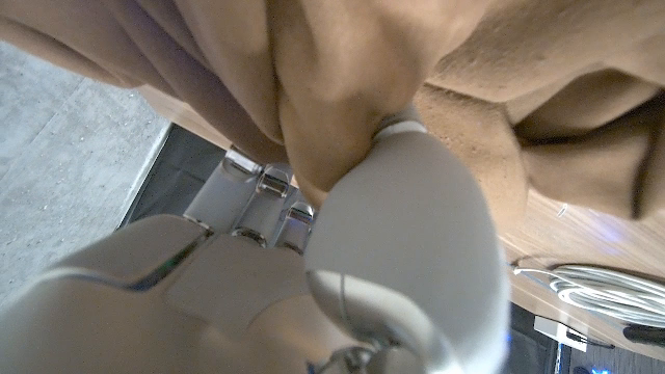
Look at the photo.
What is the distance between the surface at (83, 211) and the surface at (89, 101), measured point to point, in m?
0.22 metres
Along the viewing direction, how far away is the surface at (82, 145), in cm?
40 centimetres
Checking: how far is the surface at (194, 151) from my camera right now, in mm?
629 millimetres
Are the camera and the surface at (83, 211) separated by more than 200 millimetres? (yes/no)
yes
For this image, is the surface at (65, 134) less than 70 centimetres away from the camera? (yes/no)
yes
